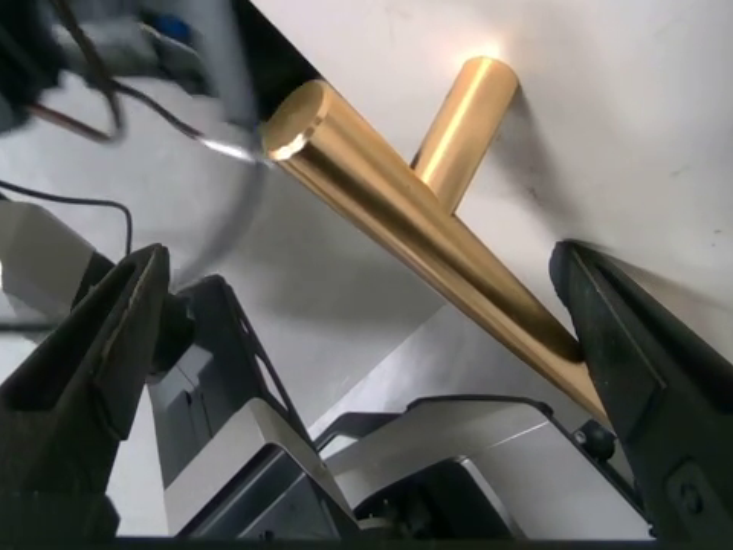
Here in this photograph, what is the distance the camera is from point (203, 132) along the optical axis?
0.592 m

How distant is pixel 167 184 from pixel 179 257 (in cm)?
12.4

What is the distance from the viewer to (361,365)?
973mm

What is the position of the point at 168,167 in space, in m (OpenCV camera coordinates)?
(-0.243, -0.132, 0.594)

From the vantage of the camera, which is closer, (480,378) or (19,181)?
(19,181)

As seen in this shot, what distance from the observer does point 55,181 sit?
0.572 metres

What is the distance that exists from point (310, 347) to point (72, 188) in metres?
0.469

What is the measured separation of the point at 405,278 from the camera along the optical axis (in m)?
0.852

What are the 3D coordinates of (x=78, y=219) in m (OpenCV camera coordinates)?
(-0.375, -0.073, 0.620)

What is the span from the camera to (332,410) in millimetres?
1039

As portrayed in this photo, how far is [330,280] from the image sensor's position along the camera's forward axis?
793mm

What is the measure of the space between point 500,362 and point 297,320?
0.339 m

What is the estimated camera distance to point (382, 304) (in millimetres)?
870

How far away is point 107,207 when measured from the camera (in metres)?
0.618

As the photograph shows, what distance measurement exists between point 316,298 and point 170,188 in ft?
0.979

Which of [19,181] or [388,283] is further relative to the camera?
[388,283]

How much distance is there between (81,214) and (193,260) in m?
0.158

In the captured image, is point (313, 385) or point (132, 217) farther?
point (313, 385)

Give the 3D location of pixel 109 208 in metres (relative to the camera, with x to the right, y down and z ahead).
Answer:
(-0.334, -0.086, 0.620)

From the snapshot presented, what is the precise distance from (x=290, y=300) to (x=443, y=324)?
0.968 ft

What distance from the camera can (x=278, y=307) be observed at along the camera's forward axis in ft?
2.650
